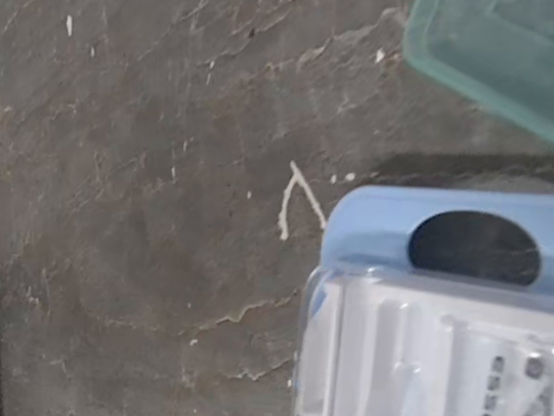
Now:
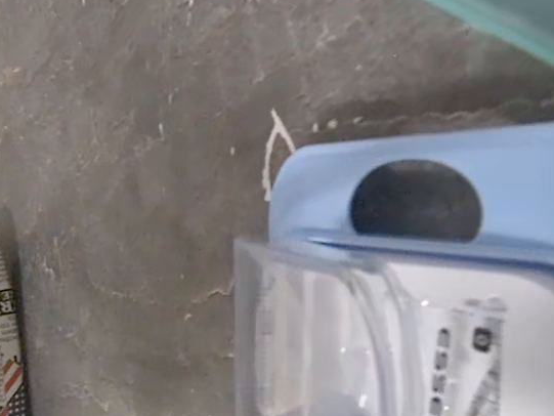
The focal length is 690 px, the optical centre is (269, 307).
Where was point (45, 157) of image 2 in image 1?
[37, 192]
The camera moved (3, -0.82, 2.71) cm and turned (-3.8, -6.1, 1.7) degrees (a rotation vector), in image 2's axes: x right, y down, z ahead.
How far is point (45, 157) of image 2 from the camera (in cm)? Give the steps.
In image 1: (37, 192)
Lens distortion: small, but non-square pixels can throw off triangulation
Estimated depth ≈ 38.6 cm
